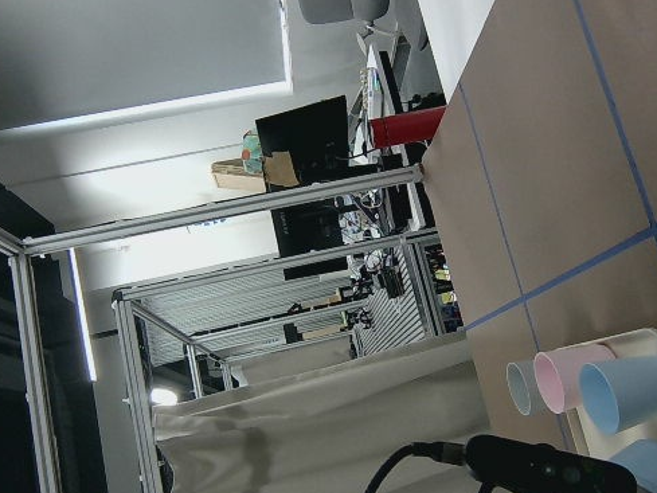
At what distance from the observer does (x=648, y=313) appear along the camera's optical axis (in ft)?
2.125

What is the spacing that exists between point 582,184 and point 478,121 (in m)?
0.335

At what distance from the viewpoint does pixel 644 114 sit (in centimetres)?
59.2

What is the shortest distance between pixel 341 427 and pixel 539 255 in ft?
3.825

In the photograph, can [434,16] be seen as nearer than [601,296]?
No

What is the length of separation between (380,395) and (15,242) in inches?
43.34

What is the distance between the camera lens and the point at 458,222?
1.264 meters

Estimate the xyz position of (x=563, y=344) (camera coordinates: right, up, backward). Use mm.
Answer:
(341, -142, -876)

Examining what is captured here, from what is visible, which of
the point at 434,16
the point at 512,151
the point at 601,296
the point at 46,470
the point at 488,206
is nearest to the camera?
the point at 601,296

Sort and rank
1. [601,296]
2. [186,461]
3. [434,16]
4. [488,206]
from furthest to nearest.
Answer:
[186,461], [434,16], [488,206], [601,296]

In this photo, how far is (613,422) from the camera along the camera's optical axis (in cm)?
61.1

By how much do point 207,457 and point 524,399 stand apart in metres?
1.260

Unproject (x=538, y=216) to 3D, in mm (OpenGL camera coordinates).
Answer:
(302, 43, -881)

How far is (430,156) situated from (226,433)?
1059 millimetres

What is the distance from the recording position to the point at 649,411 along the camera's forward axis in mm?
595

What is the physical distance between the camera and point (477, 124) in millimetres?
1048

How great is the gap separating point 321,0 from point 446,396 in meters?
2.042

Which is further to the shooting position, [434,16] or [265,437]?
[265,437]

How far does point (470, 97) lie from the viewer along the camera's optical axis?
1053 mm

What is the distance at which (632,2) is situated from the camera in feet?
1.891

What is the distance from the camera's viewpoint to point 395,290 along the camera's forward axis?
2229mm

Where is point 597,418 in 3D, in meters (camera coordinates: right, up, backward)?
(0.286, -0.183, -0.637)

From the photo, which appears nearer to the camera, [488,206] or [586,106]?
[586,106]
